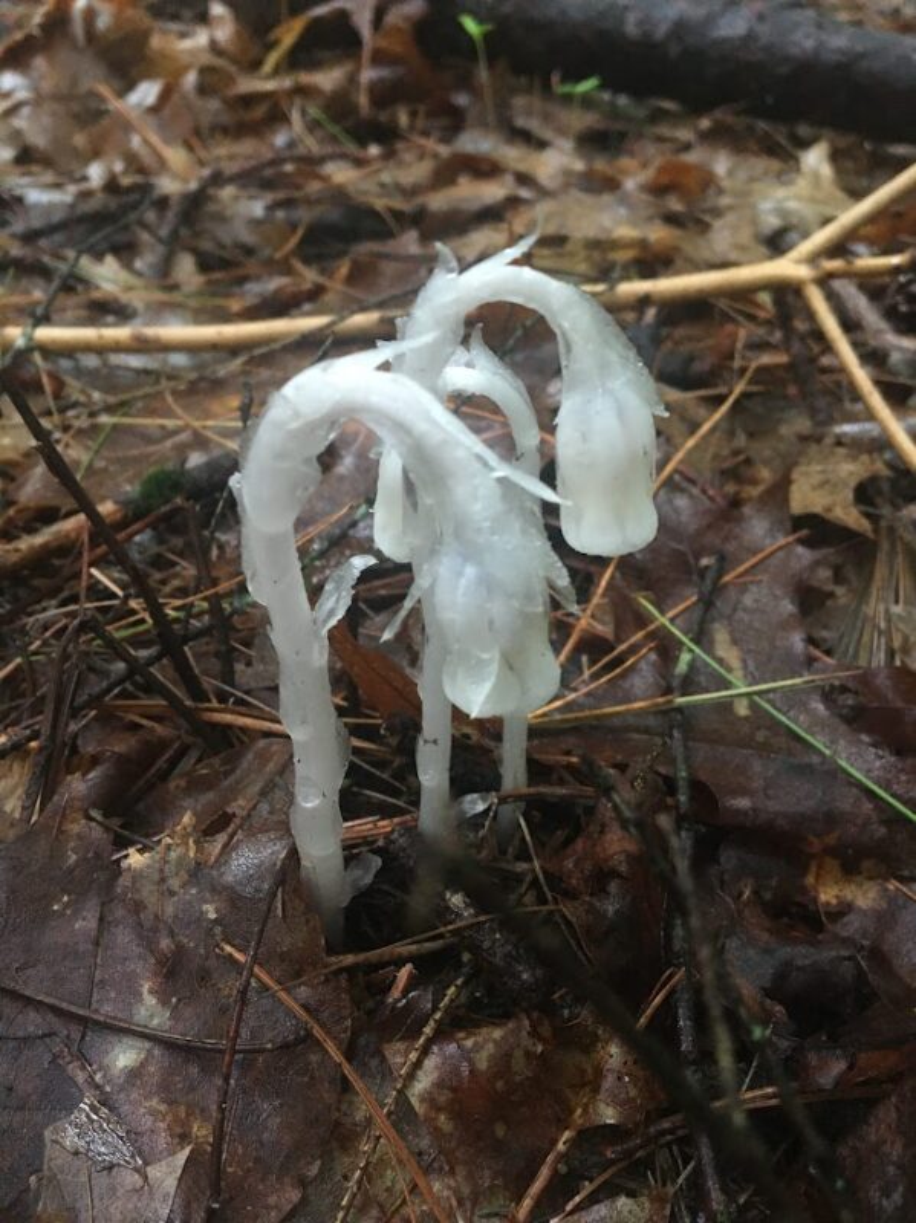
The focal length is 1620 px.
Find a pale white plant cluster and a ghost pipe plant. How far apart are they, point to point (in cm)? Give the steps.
Pale white plant cluster: pixel (448, 528), depth ≈ 27.2 cm
Ghost pipe plant: pixel (581, 418), depth ≈ 29.6 cm
Gap in the image plane ≈ 3.2 cm
Depth gap = 29.6 − 27.2 = 2.4 cm
Total distance = √(gap in the image plane² + depth gap²) = √(3.2² + 2.4²) = 4.0 cm
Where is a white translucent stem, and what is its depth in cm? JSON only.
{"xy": [450, 584], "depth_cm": 27.2}
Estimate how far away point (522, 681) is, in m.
0.283
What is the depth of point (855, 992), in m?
0.347
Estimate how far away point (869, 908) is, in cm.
36.4
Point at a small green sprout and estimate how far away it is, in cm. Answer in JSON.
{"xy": [482, 61], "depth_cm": 76.1}
